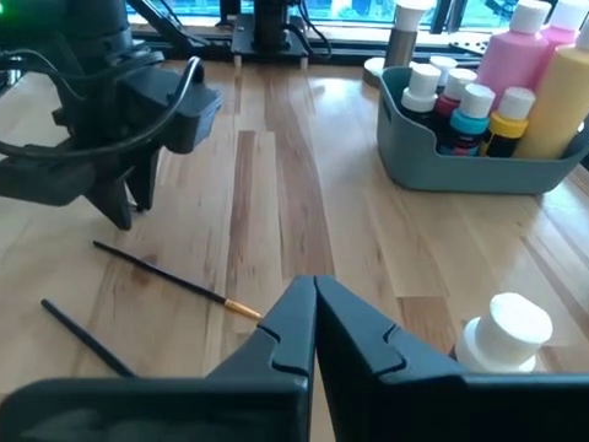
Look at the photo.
Query: Answer this for the image: pixel [574, 244] closer to the camera than pixel [96, 295]? Return a boolean.
Result: False
Query: For this image, determine the depth of pixel [513, 341]. Don't use digits.
Result: Seven inches
Query: Check whether the distance from the camera to pixel [322, 118] is below 9 inches. Return a boolean.
Result: False
Query: Work out whether pixel [163, 37] or pixel [113, 81] is the more distant one.
Result: Pixel [163, 37]
Query: distance from camera to pixel [91, 227]? Don't use digits.
Result: Thirteen inches
